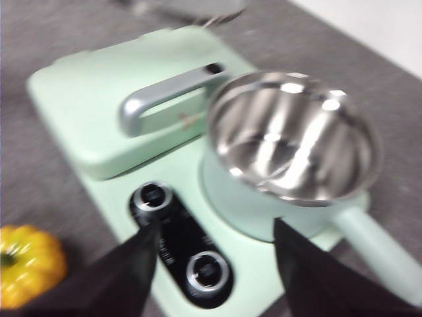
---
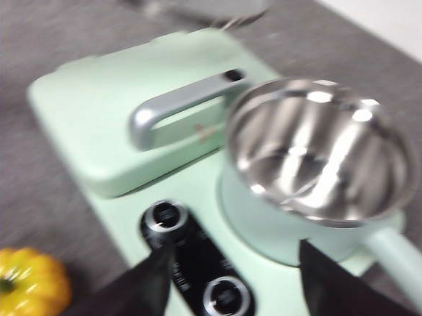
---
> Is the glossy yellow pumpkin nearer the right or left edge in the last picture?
Left
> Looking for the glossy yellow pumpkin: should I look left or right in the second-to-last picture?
Left
